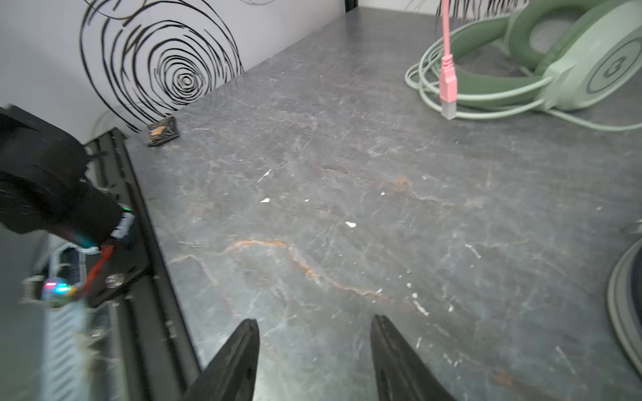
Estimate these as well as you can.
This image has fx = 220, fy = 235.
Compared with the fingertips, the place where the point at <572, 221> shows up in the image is higher.
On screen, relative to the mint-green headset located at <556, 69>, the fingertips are lower.
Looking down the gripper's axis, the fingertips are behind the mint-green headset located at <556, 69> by 22 cm.
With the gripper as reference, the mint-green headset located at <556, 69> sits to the right.
